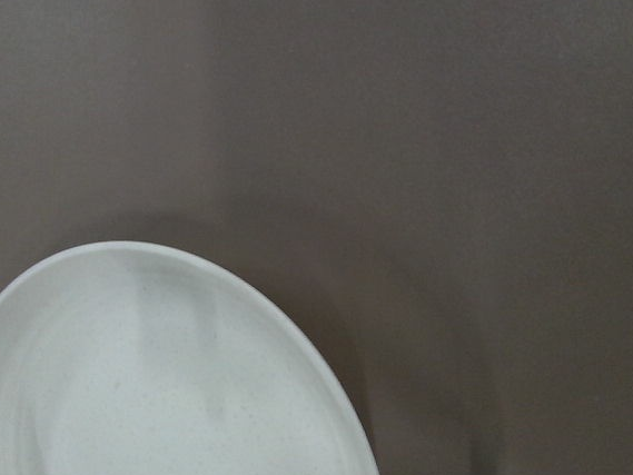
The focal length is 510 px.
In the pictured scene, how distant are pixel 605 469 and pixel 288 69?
165 millimetres

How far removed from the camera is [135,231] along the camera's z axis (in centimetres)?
21.2

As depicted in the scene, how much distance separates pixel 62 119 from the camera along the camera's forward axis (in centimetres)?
22.1

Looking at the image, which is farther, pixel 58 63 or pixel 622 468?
pixel 58 63

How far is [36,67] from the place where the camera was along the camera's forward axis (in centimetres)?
22.4

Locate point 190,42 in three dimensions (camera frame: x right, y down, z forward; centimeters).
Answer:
(-4.9, -7.5, 19.7)

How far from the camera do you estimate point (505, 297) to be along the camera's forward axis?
16.4 centimetres

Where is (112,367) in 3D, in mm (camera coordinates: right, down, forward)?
(-86, 55, 213)

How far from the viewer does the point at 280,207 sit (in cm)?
18.8

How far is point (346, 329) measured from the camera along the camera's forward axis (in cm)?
18.3

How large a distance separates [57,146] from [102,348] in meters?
0.091

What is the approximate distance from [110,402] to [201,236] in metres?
0.083

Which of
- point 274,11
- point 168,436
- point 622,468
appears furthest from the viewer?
point 168,436

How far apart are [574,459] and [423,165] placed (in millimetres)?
103

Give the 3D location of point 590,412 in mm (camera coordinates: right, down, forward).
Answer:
(83, 53, 158)

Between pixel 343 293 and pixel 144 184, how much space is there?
0.094 m

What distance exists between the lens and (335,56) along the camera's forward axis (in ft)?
0.584

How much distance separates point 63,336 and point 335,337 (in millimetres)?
120

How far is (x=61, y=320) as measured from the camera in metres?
0.214

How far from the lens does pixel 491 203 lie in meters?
0.164

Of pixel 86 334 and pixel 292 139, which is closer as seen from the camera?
pixel 292 139

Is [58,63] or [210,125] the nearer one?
[210,125]

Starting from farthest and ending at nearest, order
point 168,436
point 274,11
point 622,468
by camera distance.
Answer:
1. point 168,436
2. point 274,11
3. point 622,468
